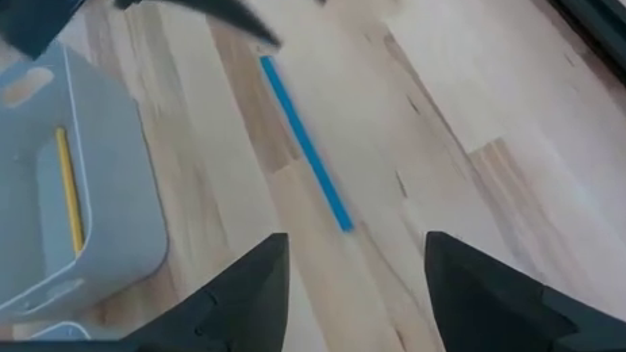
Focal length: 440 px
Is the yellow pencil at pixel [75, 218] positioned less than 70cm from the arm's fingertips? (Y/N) Y
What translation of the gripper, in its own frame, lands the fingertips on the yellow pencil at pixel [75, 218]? left 21.7cm, down 11.3cm, forward 23.8cm
